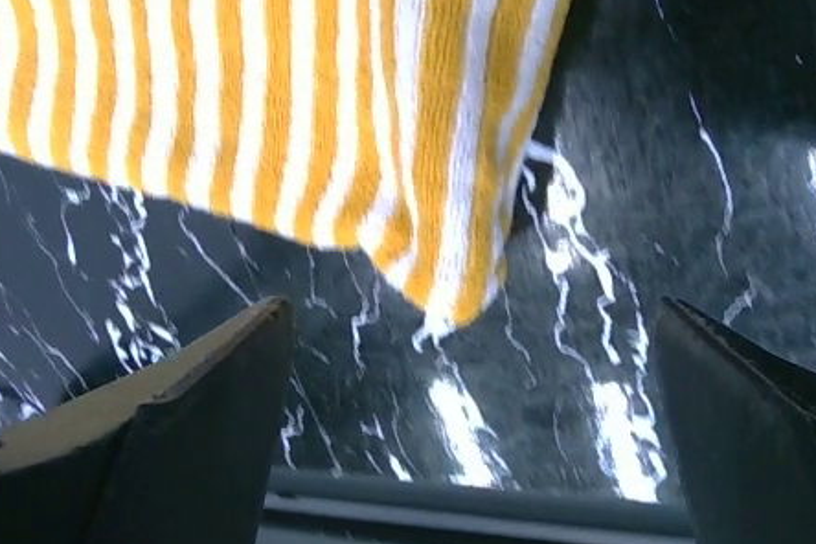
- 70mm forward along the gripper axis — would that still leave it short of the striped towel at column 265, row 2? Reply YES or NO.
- YES.
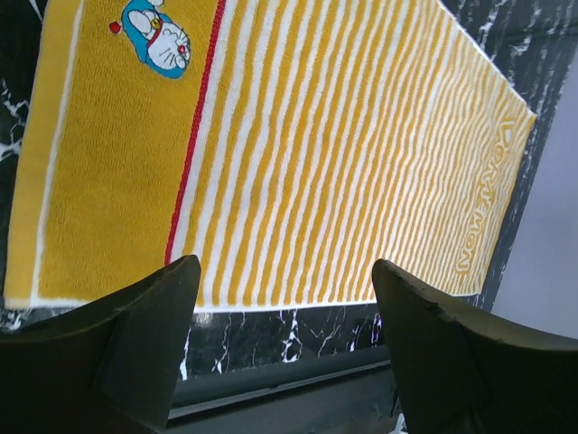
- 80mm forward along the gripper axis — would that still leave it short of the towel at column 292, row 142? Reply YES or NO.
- YES.
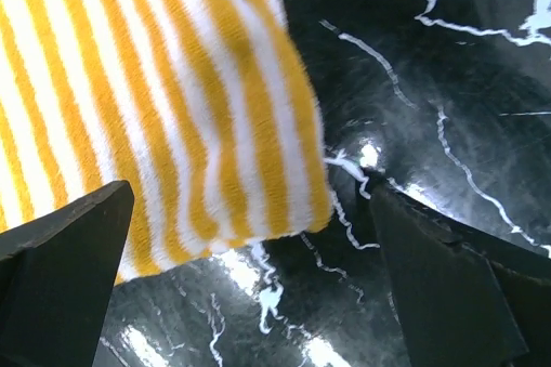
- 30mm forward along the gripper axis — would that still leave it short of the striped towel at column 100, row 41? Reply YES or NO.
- YES.
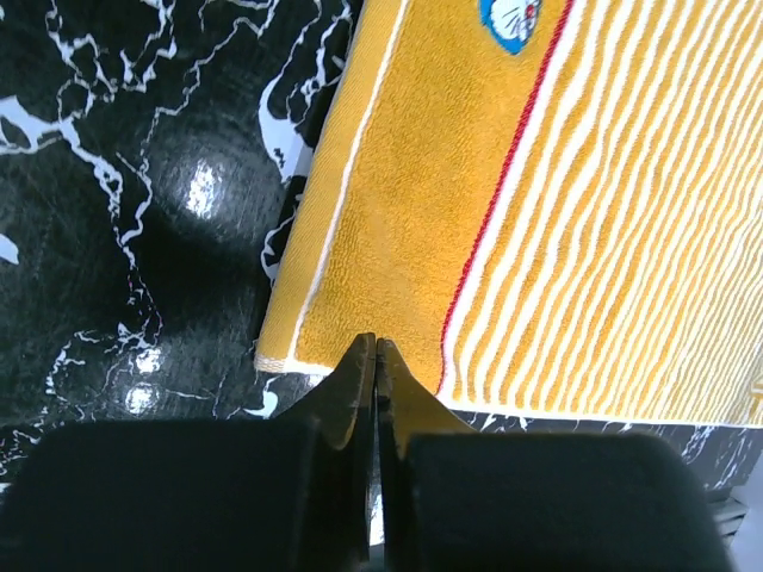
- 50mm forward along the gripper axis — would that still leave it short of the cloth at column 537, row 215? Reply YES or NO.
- YES.
